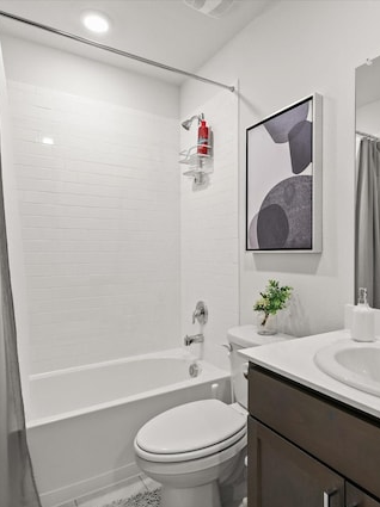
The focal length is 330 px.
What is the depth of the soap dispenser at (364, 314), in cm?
119.0
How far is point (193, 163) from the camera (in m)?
2.355
